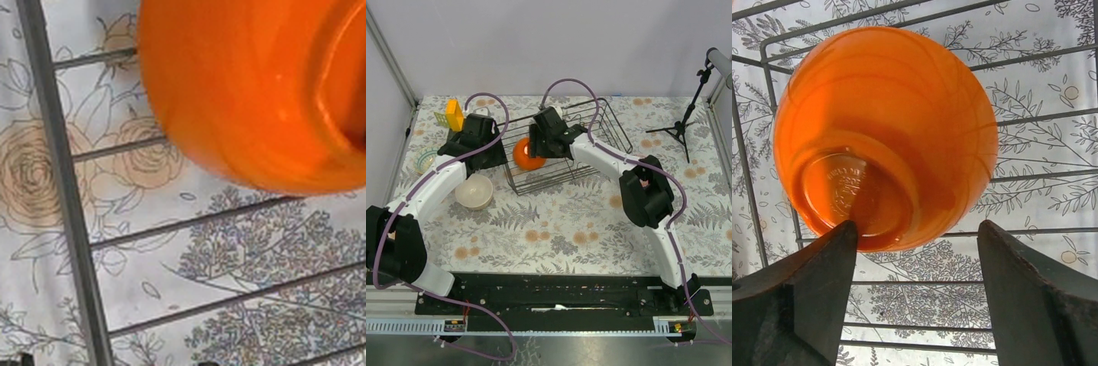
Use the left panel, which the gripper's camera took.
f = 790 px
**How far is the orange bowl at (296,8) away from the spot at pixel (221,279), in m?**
Approximately 0.120 m

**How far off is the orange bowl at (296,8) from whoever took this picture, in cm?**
Approximately 21.2 cm

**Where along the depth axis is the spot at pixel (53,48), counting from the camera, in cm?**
Approximately 27.7 cm

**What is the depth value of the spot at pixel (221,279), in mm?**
Approximately 299 mm

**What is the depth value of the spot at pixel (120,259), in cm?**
Approximately 28.6 cm

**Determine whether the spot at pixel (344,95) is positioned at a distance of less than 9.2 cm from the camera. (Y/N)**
N

